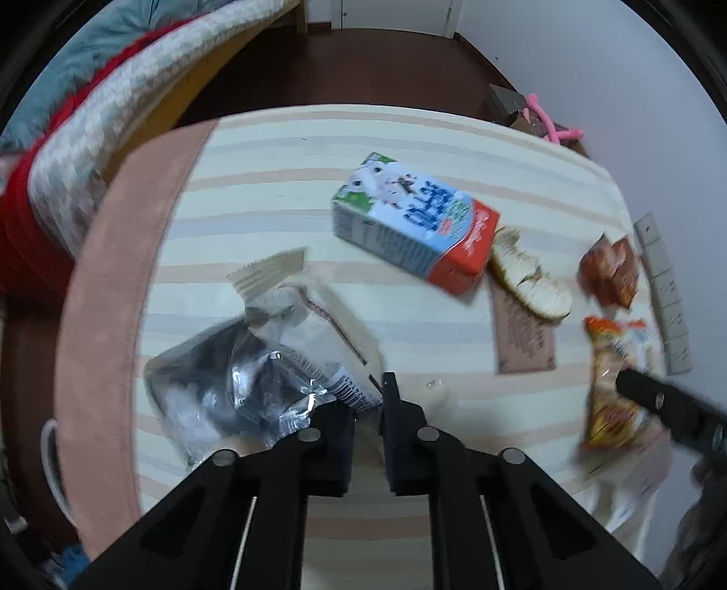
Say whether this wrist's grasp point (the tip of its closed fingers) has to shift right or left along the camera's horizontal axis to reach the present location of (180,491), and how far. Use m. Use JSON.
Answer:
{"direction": "left", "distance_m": 0.048}

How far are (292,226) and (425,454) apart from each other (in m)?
0.15

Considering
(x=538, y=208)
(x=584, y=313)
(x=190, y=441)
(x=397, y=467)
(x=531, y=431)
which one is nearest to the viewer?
(x=397, y=467)

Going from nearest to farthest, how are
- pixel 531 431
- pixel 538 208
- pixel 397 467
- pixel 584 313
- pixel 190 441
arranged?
pixel 397 467 → pixel 190 441 → pixel 531 431 → pixel 584 313 → pixel 538 208

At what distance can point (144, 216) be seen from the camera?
0.17 metres

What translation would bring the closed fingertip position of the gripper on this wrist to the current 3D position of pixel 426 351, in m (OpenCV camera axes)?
(0.034, -0.011, 0.019)

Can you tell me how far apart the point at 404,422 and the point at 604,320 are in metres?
0.18

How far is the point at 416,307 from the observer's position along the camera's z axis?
157mm

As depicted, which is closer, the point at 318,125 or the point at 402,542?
the point at 402,542

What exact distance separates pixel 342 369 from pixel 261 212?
0.426 ft

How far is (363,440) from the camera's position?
13.0 centimetres

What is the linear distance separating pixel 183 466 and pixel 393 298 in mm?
163

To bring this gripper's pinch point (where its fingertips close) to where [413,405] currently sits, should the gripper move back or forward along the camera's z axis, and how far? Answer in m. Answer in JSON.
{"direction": "back", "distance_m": 0.035}

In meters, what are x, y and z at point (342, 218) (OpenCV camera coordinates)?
(-0.013, -0.049, 0.147)

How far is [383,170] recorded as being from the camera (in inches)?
5.77

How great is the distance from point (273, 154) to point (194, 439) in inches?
8.06

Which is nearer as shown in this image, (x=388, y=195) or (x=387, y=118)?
(x=388, y=195)

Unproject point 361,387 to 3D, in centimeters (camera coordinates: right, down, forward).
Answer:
(-0.2, 2.9, 9.9)

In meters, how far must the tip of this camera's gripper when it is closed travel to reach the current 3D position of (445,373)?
0.05

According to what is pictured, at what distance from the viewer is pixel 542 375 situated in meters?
0.15

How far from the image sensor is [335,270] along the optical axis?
161mm

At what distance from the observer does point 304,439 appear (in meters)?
0.07

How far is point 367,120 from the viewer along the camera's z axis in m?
0.21

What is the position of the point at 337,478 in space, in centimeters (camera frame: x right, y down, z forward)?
(-0.8, 4.6, 6.4)

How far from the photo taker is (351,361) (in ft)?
0.33

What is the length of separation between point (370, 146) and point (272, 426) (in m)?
0.20

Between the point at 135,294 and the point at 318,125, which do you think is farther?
the point at 318,125
